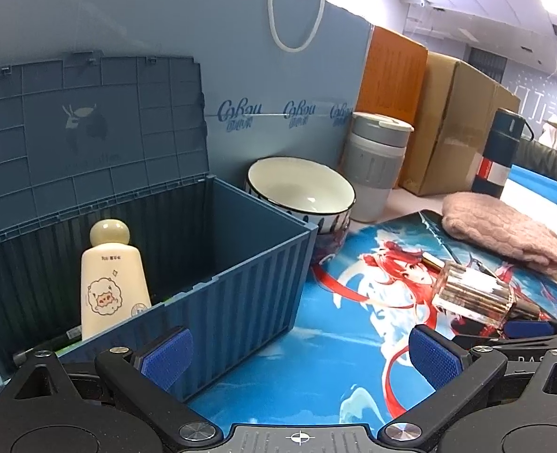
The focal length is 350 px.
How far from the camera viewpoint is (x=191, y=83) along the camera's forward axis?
0.257 metres

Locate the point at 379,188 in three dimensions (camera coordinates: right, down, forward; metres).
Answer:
(0.134, -0.051, 0.457)

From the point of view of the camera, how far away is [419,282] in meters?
0.368

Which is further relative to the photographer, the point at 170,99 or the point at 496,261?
the point at 496,261

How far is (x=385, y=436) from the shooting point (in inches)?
2.27

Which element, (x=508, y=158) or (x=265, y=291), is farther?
(x=508, y=158)

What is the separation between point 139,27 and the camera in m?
0.210

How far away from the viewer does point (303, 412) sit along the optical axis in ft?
0.660

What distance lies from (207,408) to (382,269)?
0.254 metres

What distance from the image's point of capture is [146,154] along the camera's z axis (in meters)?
0.238

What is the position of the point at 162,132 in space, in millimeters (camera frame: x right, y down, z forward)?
(-87, -70, 246)

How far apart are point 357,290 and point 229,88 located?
0.742ft

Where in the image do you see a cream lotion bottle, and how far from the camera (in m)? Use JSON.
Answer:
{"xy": [111, 282], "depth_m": 0.189}

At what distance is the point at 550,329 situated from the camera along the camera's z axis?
9.17 inches

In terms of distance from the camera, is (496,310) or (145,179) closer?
(145,179)

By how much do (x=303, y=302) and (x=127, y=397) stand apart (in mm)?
244

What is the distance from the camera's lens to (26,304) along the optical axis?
18.6 cm

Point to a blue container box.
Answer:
(188, 286)

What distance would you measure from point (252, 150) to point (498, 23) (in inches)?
227.35
